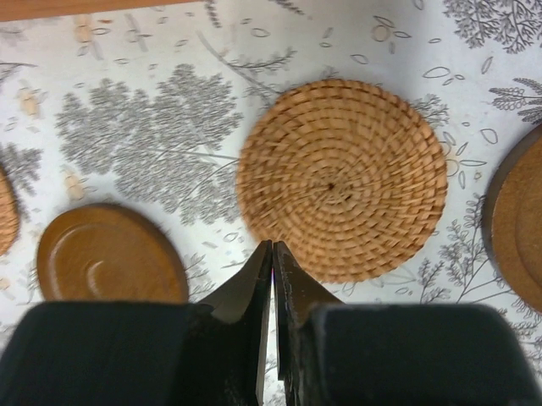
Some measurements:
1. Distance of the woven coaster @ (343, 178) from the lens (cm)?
16.9 cm
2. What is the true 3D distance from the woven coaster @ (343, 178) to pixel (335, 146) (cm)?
1.6 cm
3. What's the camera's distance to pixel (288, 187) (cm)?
17.6 cm
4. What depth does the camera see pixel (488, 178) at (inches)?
6.3 in
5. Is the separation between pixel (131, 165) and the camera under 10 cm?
no
